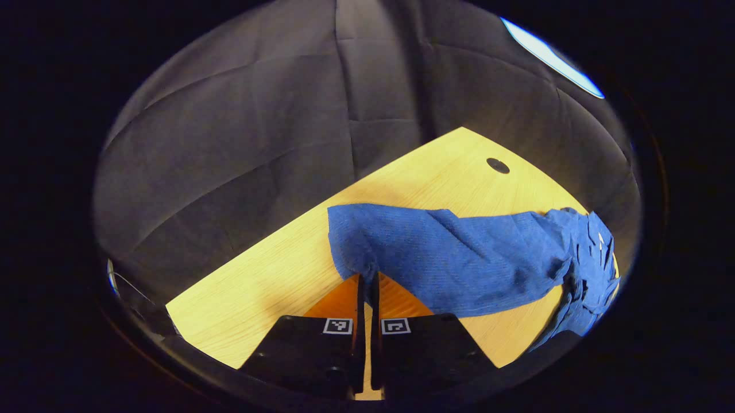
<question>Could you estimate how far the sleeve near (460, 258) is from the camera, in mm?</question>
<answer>166 millimetres from the camera.</answer>
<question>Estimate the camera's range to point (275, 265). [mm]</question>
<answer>That's 159 millimetres.</answer>
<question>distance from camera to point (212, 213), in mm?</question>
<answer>The depth is 404 millimetres.</answer>
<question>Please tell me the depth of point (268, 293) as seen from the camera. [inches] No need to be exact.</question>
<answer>Roughly 5 inches.</answer>
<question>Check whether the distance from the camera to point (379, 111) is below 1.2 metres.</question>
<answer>yes</answer>
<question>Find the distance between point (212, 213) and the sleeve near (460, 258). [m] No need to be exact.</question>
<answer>Best guess: 0.61 metres.</answer>
